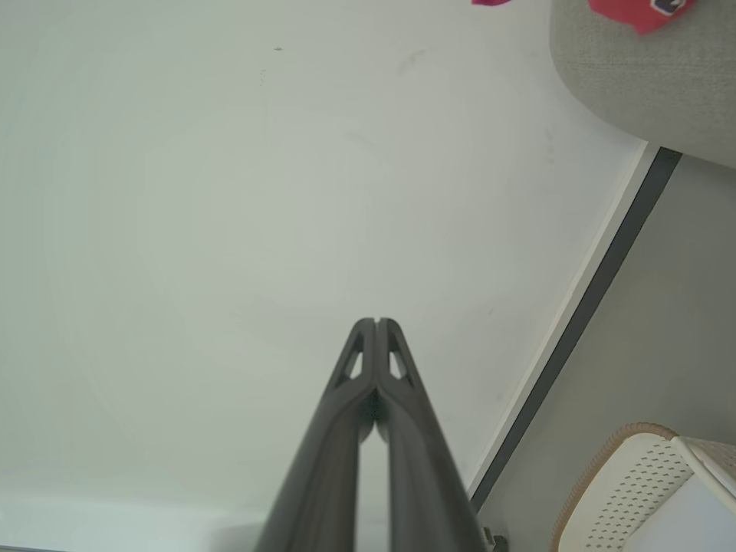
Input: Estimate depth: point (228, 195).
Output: 55.5 cm
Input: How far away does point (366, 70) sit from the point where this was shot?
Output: 49.1 cm
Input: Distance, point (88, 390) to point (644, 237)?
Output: 103.8 cm
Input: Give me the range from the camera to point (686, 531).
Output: 37.3 cm
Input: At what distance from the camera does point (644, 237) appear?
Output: 59.9 cm
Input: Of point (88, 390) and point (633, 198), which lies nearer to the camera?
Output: point (633, 198)
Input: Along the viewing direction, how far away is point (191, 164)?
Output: 53.5 cm
